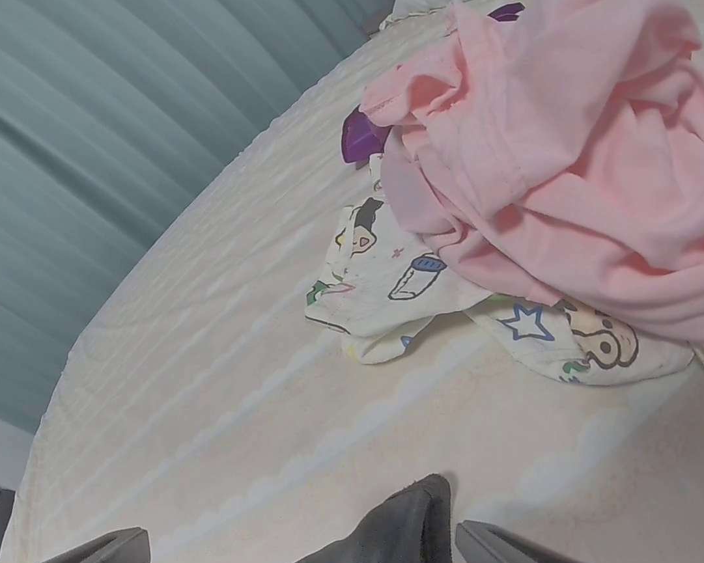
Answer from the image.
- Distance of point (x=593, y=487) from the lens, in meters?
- Around 0.101 meters
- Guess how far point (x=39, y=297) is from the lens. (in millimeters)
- Around 1245 millimeters
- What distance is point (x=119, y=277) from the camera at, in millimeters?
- Around 1359 millimeters
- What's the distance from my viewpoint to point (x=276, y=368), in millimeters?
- Around 248 millimeters
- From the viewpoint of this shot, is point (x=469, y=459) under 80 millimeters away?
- No
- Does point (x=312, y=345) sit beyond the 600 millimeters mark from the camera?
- No
